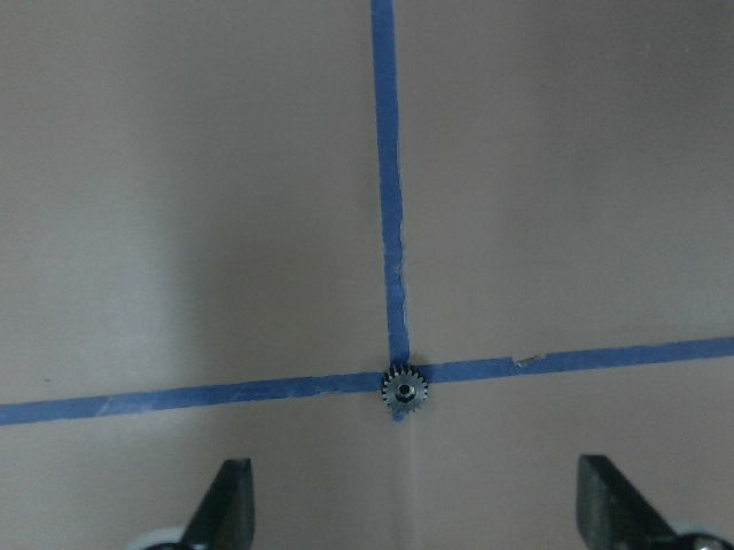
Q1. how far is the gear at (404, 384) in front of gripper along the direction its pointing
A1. 0.094 metres

